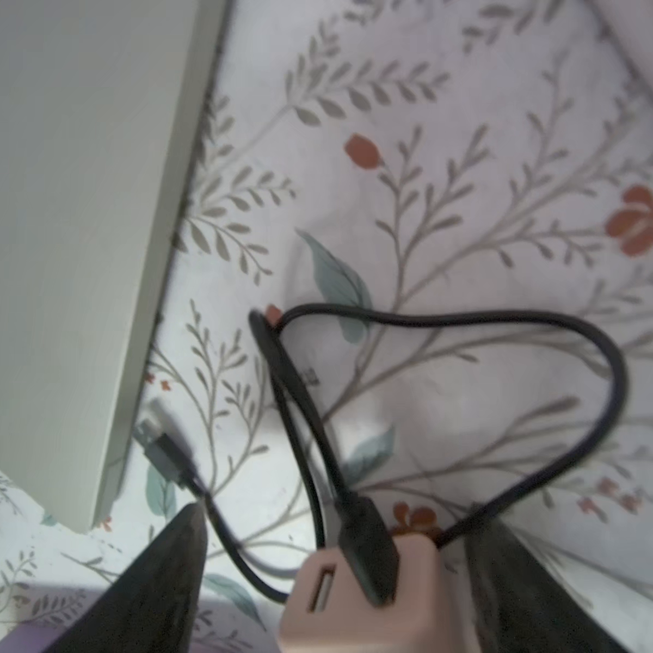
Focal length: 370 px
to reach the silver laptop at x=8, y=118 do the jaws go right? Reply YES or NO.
NO
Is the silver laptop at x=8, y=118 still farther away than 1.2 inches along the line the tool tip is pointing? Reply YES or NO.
YES
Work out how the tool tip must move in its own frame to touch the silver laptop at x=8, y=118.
4.1 inches to the left, then 3.5 inches up, then 2.6 inches forward
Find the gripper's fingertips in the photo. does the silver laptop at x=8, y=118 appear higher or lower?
higher
